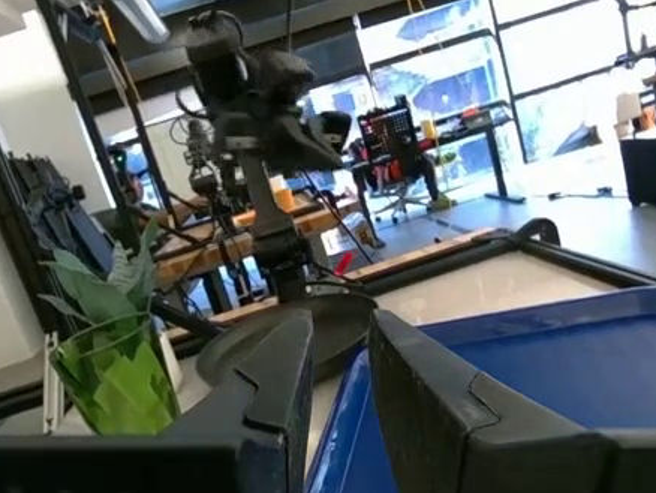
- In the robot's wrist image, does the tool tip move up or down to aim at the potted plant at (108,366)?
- down
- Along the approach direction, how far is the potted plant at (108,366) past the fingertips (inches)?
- about 10.3 inches
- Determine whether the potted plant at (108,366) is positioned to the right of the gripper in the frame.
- no
